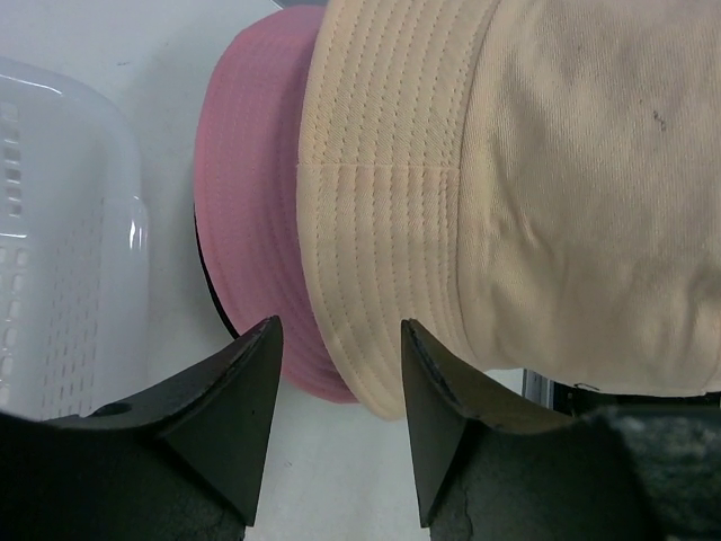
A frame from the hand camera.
In the picture, do the jaws of the gripper sit to the left or to the right of the pink hat at (246, 141)?
Right.
To keep away from the tan fabric at (509, 186), should the gripper head left or head right?
Left.
in the image, relative to the white basket at (73, 216), is the pink hat at (246, 141) left or right?
Right.
